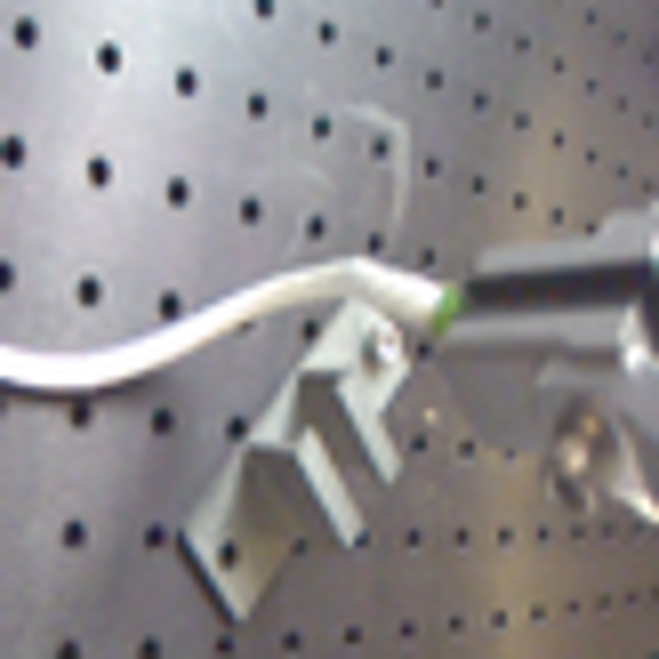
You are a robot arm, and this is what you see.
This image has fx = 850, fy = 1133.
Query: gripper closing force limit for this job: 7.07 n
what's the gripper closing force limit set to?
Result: 7.07 n
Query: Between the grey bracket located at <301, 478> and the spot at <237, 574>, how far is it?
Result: 3.3cm.
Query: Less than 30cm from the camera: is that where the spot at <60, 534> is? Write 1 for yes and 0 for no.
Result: 1
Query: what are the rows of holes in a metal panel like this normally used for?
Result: they're normally used for bolting or fixing parts in place.
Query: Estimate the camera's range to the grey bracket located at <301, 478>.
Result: 23.0cm.
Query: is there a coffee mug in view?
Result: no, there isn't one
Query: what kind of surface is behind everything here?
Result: it's a grey metal panel with rows of small dark holes.
